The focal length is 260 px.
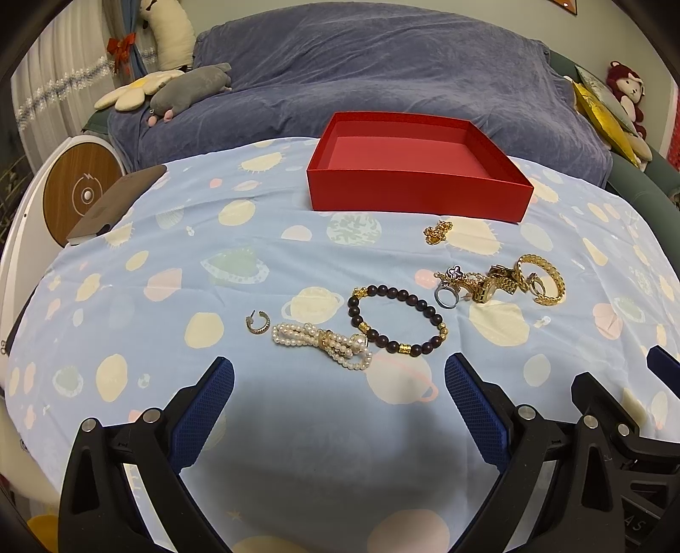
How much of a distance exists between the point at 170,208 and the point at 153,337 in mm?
209

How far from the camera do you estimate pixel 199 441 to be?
7.2 cm

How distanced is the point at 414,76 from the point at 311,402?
1.216 m

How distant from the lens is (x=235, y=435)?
0.134m

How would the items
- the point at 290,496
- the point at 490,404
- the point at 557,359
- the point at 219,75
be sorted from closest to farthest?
the point at 490,404, the point at 290,496, the point at 557,359, the point at 219,75

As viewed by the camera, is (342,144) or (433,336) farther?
(342,144)

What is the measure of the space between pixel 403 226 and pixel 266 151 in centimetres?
27.9

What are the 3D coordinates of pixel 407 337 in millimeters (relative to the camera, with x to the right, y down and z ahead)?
(45, 35, 175)

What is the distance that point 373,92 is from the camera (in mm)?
691

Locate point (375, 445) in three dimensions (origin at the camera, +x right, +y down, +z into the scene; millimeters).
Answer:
(19, 91, 131)

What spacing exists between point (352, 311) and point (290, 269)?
6.7 cm

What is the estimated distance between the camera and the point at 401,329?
0.587 ft

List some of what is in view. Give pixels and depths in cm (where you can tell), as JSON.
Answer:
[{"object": "dark bead bracelet", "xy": [398, 319]}, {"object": "pearl bracelet", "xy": [323, 345]}, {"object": "grey-blue covered sofa", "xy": [383, 77], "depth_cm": 83.1}, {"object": "small hoop earring", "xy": [258, 322]}, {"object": "gold bangle", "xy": [544, 279]}, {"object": "empty red box", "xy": [419, 194], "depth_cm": 24.0}]

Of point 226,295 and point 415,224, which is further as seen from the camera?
point 415,224

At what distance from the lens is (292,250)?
0.232 metres

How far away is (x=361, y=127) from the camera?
0.393 meters

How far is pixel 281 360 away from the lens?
16.8cm

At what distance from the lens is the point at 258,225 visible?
25.8 cm
